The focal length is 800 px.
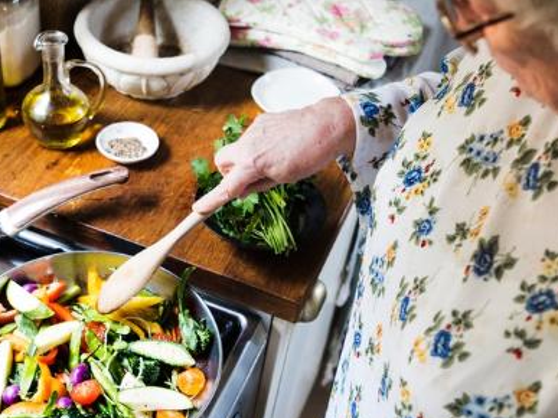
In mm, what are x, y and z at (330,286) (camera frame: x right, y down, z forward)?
(88, 134, 1409)

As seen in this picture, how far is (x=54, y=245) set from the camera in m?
1.10

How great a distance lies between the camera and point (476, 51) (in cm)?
66

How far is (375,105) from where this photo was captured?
1045 mm

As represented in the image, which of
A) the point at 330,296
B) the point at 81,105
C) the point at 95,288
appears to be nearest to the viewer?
the point at 95,288

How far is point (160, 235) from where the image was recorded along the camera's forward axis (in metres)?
1.10

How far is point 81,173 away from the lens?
1180mm

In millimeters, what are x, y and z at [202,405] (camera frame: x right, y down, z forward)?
(-86, 222, 898)

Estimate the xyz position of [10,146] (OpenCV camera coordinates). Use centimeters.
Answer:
(-42, -10, 121)

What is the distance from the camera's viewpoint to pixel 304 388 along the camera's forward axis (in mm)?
1737

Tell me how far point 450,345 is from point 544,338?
0.09 metres

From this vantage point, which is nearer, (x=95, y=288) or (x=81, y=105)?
(x=95, y=288)

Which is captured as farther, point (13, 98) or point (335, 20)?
point (335, 20)

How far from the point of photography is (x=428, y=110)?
0.89 m

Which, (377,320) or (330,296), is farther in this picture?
(330,296)

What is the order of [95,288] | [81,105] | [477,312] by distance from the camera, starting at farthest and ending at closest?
1. [81,105]
2. [95,288]
3. [477,312]

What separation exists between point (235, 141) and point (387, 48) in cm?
56

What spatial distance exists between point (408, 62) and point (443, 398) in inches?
40.9

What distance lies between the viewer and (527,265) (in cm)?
70

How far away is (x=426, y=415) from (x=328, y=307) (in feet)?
2.55

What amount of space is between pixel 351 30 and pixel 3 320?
35.3 inches

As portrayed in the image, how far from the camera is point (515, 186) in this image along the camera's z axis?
73 centimetres

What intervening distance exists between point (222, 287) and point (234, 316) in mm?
48
